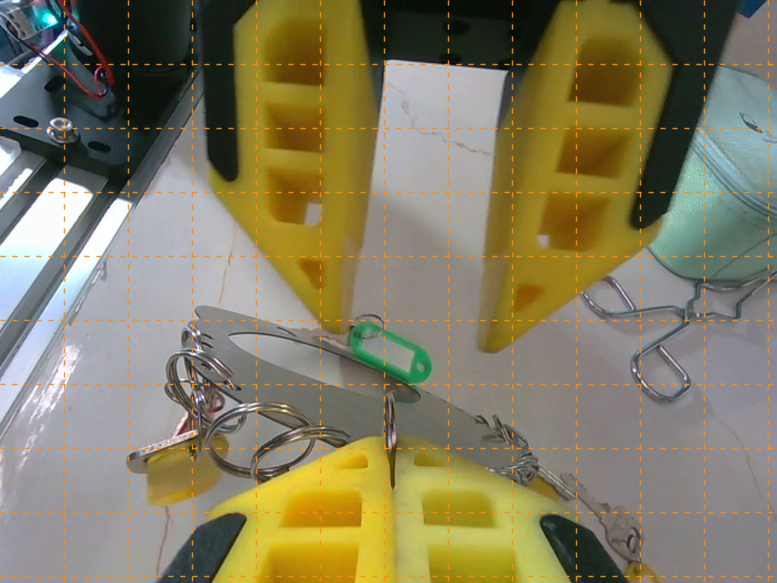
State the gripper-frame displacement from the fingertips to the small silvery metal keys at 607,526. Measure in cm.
right: 11.4, then down: 14.9, then forward: 9.8
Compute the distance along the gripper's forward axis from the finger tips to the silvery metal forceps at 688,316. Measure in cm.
26.6
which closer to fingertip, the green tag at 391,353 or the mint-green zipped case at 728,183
green tag
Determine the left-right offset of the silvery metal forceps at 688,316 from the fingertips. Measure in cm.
right: 24.0
